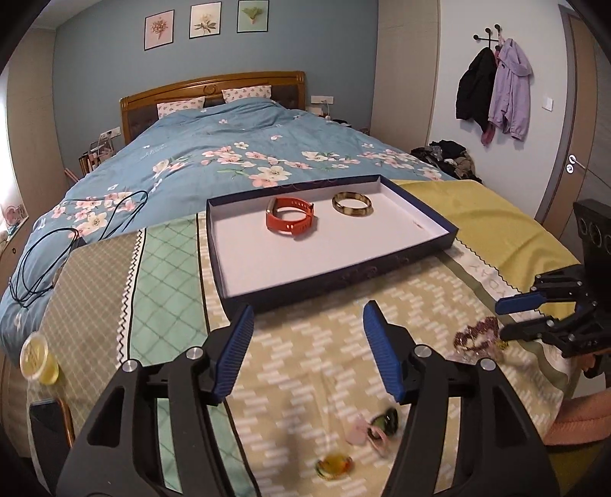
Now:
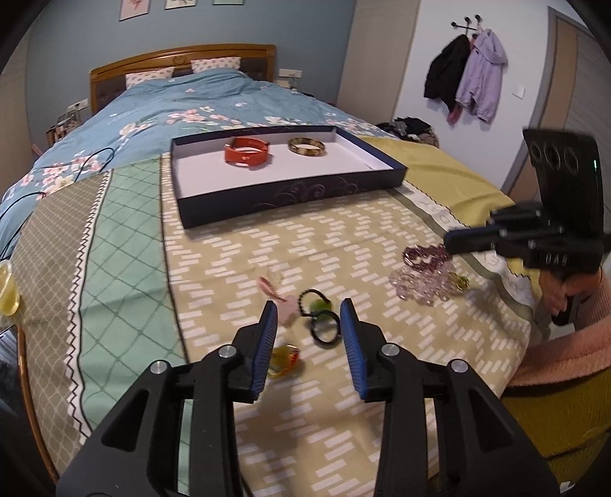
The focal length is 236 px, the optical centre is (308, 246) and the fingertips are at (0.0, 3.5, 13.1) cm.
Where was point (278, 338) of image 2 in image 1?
[332, 443]
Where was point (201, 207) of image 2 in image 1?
[248, 303]
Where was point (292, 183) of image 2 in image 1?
[345, 270]
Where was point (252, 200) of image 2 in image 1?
[302, 290]
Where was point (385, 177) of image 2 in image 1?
[436, 244]
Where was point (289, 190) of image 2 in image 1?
[341, 277]
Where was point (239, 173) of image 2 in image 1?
[284, 245]
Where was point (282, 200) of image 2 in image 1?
[332, 286]
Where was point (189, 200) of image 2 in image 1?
[237, 298]
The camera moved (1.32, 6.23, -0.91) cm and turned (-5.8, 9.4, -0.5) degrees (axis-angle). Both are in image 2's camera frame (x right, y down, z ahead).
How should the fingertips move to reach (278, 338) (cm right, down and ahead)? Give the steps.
In image 1: (332, 443)
Lens distortion: too large to triangulate
Estimated depth ≈ 13.8 cm
Right of the camera ≈ -1.8 cm
Down from the camera ≈ 5.7 cm
From the fingertips = (right, down, depth) - fingertips = (-1.8, 5.7, 13.8) - (0.0, 3.5, 13.1) = (-1.8, 2.2, 0.7) cm
Between the fingers? no
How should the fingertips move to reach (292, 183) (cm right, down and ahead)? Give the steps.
In image 1: (345, 270)
Lens distortion: small
With the camera's turn undone = (345, 270) rotated by (5.8, -9.4, 0.5) degrees = (306, 246)
Parallax in y = 246 - 183 = 63 px
Pixels from centre = 246 - 246 = 0 px
Depth = (focal length * move down - pixels from centre * move ahead) / parallax = (236 * 6.23 - 0 * (-0.91)) / 63 = (1470.28 - 0) / 63 = 1470.28 / 63 = 23.3 cm
Right of the camera ≈ -1.6 cm
Down from the camera ≈ -6.4 cm
From the fingertips = (right, down, depth) - fingertips = (-1.6, -6.4, 23.3) - (0.0, 3.5, 13.1) = (-1.6, -9.9, 10.2) cm
Between the fingers? no
